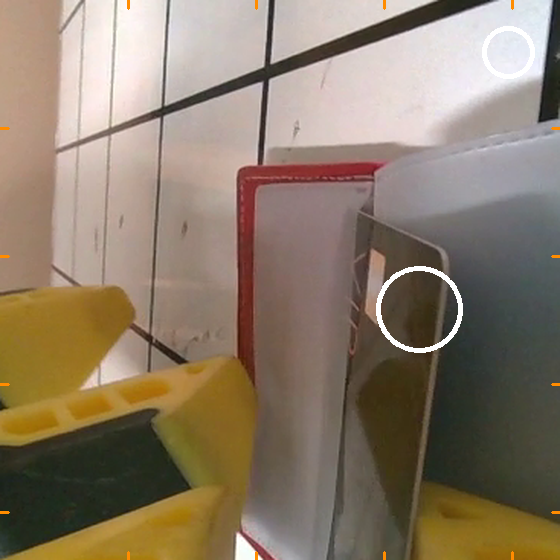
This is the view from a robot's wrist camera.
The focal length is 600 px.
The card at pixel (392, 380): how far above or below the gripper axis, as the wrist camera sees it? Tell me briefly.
About 0.019 m up.
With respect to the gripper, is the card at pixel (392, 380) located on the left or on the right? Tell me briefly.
From what I can see, right.
